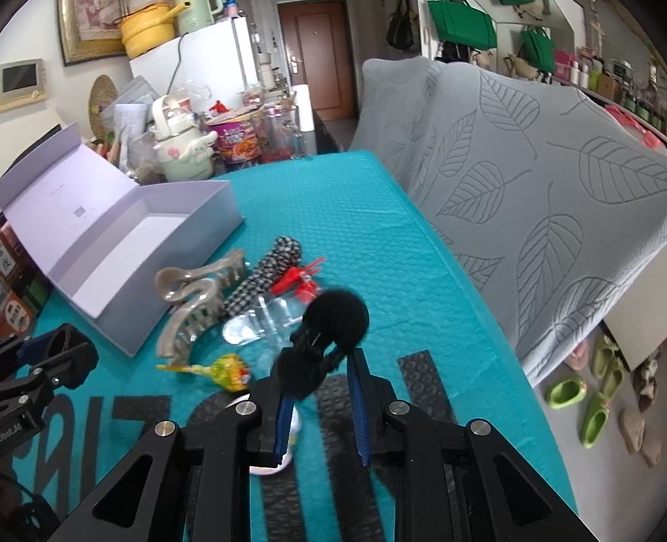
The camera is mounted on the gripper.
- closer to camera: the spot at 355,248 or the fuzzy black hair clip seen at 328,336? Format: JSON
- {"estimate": "fuzzy black hair clip seen at 328,336"}
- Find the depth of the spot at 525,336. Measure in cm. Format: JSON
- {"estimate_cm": 27.1}
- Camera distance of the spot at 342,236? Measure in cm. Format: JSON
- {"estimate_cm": 28.4}
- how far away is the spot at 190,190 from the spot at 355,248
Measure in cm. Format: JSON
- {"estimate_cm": 24.6}
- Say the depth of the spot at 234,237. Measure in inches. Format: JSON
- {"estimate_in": 12.3}
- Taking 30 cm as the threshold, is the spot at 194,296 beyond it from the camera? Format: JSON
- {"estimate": false}
